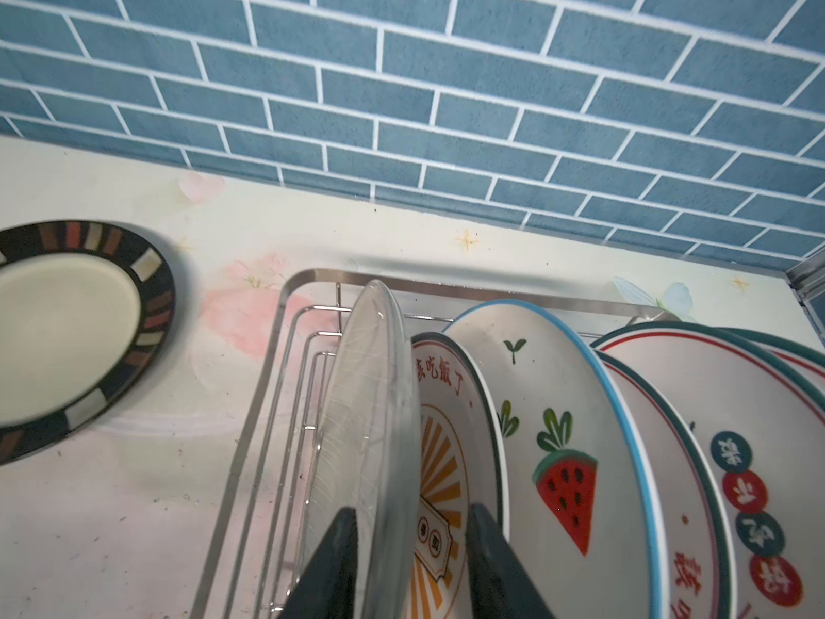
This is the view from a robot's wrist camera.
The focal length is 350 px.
Input: Rotating the image by a full turn, which half holds the red-character plate at pixel 760,483, left or right?
Output: Right.
Input: If the arm reached for the image centre instead of the watermelon plate at pixel 558,427, which way would it need to shift to reach the watermelon plate at pixel 558,427, right or left?
Output: Right.
Input: Would taping a card over the right half of the image leave the watermelon plate at pixel 558,427 mostly uncovered?
Output: No.
